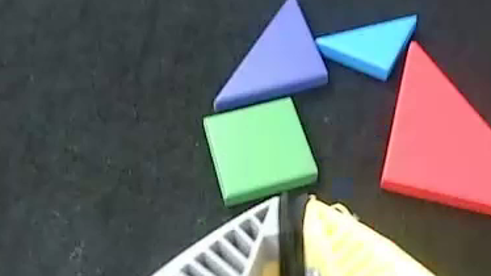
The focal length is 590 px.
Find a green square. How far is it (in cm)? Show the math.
Pixel: (260, 150)
Opposite edges: (213, 163), (306, 137)
Size in pixels = sqrt((306 - 213)**2 + (163 - 137)**2) = 97 px
Physical size ~ 3.8 cm
Depth = focal length * physical size / size in pixels = 590 * 3.8 / 97 = 23.1 cm
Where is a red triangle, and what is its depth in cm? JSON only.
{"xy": [456, 147], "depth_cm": 23.6}
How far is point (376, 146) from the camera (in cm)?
24.7
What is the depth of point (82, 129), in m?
0.258
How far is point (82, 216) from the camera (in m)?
0.236
